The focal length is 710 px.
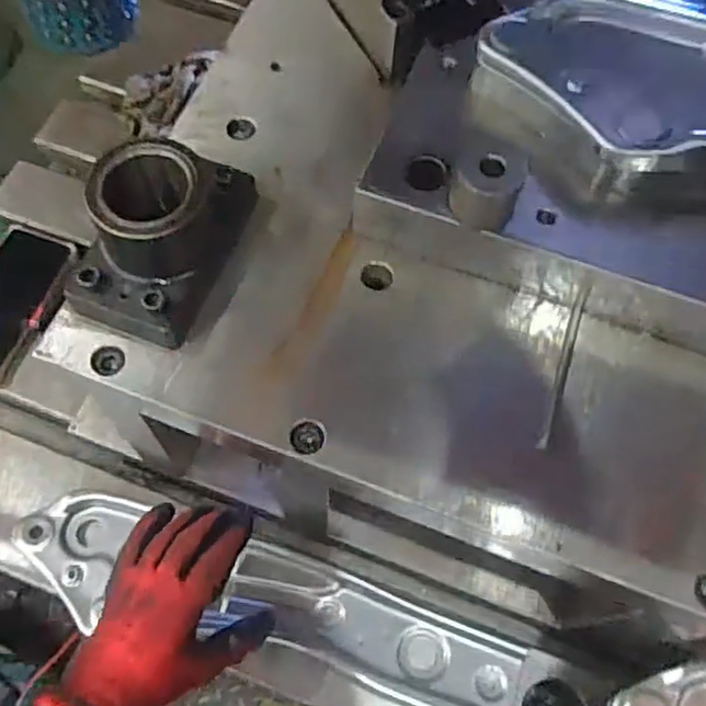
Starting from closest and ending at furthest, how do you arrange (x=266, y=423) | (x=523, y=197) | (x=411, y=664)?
1. (x=266, y=423)
2. (x=523, y=197)
3. (x=411, y=664)

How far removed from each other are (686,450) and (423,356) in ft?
0.57

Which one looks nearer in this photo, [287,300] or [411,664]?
[287,300]

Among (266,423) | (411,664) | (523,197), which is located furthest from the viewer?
(411,664)

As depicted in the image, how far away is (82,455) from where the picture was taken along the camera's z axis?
0.66 m

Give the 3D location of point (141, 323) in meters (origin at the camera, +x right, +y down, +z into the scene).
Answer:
(-0.129, -0.016, 0.426)

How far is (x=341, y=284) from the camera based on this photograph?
1.526 ft

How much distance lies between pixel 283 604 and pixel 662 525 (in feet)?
1.00

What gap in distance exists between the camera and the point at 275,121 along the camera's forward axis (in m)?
0.53

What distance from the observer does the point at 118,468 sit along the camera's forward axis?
2.203ft

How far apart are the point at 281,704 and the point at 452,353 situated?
1.098 feet

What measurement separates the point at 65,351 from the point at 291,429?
0.15 m

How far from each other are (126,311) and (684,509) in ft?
1.18

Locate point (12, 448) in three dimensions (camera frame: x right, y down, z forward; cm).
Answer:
(-31.0, 8.9, 62.7)

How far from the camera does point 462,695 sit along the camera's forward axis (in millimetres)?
540

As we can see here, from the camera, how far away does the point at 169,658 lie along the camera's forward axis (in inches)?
17.71

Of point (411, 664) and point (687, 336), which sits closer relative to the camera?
point (687, 336)

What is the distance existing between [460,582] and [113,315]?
0.35m

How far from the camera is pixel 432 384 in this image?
440 millimetres

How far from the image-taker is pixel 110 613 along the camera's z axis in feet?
1.53

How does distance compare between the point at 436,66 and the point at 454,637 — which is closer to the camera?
the point at 436,66

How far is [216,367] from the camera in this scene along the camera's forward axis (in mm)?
439

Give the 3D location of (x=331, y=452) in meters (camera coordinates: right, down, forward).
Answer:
(-0.014, 0.061, 0.424)
